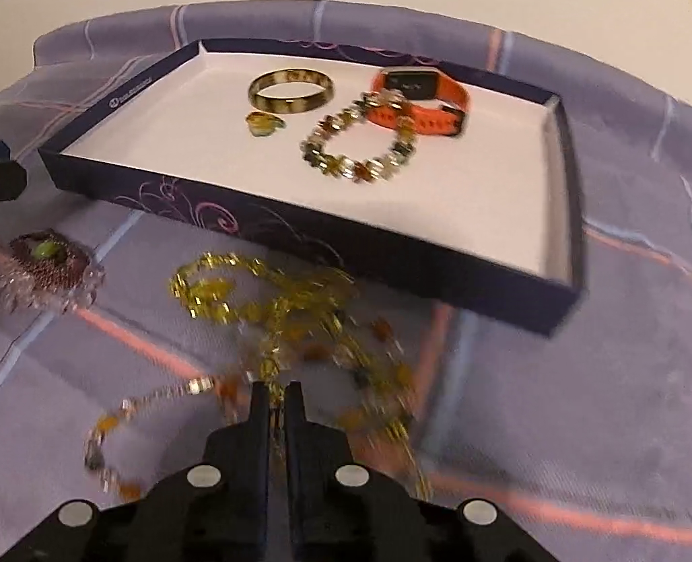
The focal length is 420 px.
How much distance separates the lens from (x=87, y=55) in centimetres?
42.9

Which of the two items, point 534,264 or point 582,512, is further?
point 534,264

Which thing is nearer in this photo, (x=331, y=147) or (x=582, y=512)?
(x=582, y=512)

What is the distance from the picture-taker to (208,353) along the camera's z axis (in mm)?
151

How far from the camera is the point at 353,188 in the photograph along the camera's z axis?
21.2cm

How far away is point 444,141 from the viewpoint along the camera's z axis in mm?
243

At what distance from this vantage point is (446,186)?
215mm

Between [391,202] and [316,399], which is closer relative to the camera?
[316,399]

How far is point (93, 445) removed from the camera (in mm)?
122

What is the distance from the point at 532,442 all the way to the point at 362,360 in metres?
0.071

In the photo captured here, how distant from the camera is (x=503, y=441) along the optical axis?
0.131 metres

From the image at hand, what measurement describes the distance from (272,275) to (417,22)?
11.27 inches

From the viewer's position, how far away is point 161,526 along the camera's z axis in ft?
0.188

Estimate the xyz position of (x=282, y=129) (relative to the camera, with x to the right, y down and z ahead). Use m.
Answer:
(-0.038, -0.096, 0.248)

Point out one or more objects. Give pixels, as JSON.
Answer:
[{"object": "gold chain", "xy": [270, 314]}]

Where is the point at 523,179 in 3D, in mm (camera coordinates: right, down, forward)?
(106, -59, 224)

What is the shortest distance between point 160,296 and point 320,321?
0.233 feet

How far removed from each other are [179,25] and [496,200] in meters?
0.394
